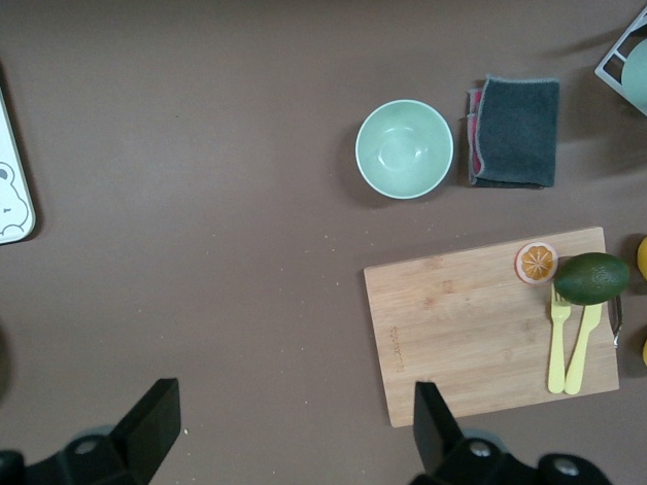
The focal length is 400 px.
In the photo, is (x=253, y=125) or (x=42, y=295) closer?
(x=253, y=125)

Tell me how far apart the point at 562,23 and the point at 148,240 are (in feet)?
2.067

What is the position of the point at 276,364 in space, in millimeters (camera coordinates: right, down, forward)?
(-68, 177, 580)

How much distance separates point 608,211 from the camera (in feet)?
1.772

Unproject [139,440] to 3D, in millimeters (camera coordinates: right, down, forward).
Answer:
(-55, 59, 117)

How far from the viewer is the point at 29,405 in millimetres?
601

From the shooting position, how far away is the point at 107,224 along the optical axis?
22.27 inches

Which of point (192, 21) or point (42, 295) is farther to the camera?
point (42, 295)

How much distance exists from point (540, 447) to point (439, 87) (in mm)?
540

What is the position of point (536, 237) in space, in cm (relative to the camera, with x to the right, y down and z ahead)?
(29.4, -0.7, 54.5)

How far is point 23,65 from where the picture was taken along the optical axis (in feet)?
1.786

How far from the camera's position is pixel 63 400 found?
0.598m

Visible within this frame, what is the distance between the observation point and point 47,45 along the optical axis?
21.27 inches

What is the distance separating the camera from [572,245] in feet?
1.752

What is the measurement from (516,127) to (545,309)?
25.1 cm

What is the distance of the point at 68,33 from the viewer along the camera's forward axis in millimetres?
538

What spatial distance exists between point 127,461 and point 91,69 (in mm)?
585

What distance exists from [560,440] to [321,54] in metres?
0.649

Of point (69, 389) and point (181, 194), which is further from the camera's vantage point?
point (69, 389)

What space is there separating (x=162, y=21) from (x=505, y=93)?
0.463m

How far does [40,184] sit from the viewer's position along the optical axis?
0.562 m
